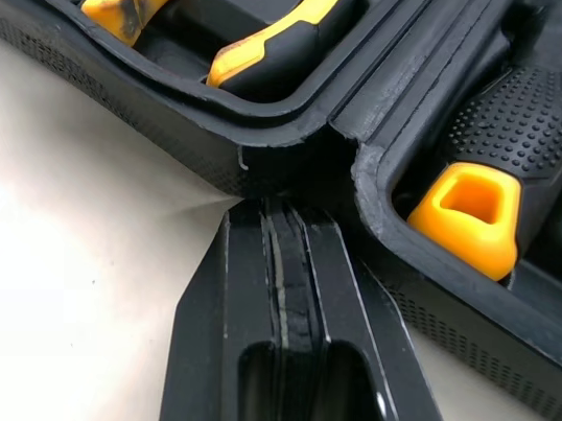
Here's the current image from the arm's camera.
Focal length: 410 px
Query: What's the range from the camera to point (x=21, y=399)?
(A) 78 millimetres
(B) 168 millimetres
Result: A
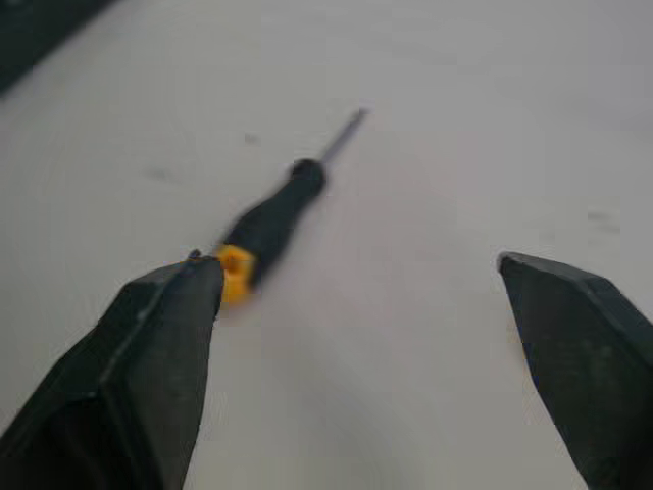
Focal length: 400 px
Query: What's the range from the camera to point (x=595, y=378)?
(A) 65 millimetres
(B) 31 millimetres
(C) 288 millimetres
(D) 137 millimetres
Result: A
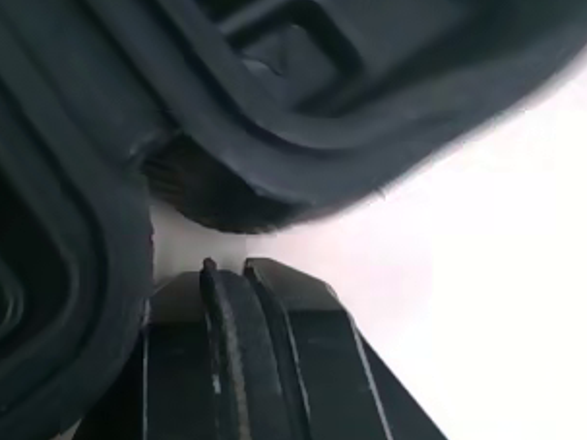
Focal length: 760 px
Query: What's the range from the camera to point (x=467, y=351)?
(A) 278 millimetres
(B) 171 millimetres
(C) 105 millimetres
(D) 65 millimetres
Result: C
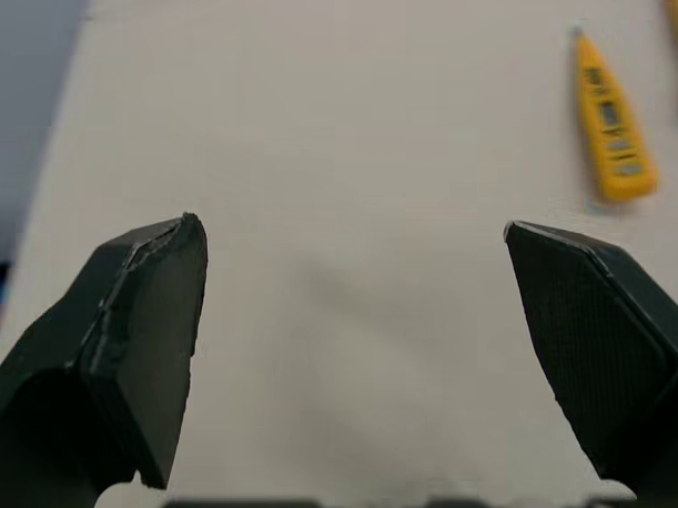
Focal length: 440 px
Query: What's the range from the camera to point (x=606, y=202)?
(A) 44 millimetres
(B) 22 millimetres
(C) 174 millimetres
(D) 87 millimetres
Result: C
